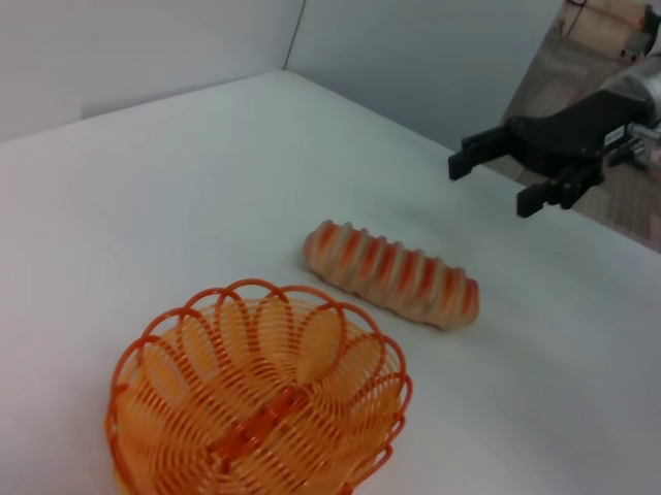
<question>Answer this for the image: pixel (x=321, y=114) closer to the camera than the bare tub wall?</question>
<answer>no bare tub wall visible</answer>
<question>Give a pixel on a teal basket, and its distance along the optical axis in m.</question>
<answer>no teal basket in this image</answer>
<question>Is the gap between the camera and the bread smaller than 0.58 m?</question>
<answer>yes</answer>
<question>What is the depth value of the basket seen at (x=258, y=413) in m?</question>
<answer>0.336</answer>
